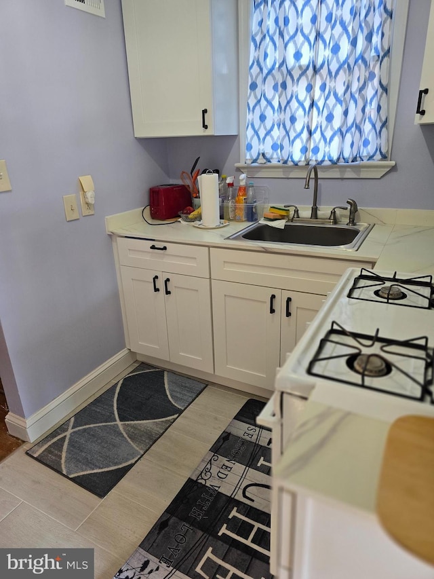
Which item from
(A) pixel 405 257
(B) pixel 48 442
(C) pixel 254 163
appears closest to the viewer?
(A) pixel 405 257

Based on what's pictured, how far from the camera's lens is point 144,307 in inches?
94.1

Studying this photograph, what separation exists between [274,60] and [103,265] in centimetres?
150

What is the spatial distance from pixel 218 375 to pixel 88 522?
998 millimetres

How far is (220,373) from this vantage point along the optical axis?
227cm

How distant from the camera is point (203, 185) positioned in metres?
2.21

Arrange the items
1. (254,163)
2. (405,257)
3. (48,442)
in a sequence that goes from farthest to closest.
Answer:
(254,163), (48,442), (405,257)

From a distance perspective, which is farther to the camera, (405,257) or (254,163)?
(254,163)

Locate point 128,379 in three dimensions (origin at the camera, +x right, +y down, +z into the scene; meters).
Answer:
(-0.55, 0.56, 2.46)

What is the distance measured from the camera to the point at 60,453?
6.26 feet

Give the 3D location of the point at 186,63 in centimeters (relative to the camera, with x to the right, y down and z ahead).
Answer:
(-16, -120, 209)

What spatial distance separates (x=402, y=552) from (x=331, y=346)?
45cm

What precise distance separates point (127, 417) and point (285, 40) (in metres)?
2.19

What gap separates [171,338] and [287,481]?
179 cm

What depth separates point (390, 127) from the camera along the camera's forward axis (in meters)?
2.03

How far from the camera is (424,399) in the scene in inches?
29.9

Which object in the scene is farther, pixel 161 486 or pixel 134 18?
pixel 134 18

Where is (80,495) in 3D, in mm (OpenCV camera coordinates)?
(-585, 879, 1684)

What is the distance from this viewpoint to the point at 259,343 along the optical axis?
2072mm

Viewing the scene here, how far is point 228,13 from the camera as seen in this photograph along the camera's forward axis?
2.11 metres

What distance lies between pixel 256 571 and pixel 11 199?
1770mm

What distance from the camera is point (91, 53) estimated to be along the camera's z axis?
6.71 ft
